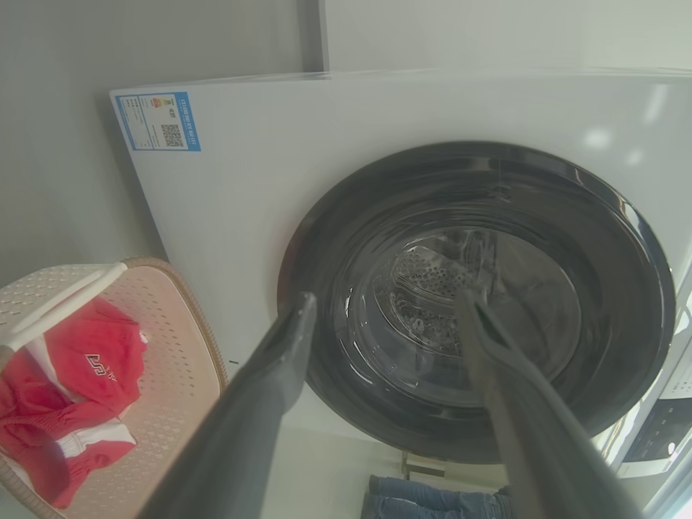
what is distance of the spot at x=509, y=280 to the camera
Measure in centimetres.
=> 43.6
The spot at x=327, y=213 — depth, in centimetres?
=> 41.5
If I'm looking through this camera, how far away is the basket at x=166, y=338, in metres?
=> 0.523
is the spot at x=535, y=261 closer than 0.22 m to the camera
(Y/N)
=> N
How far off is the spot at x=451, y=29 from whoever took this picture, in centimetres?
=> 87.3
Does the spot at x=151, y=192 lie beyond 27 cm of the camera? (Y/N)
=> Y
